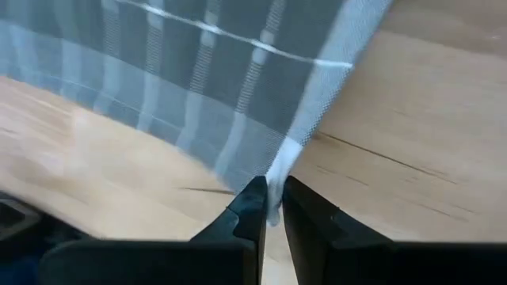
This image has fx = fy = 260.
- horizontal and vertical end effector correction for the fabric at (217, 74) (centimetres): left by 3, then up by 4
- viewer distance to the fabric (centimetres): 14
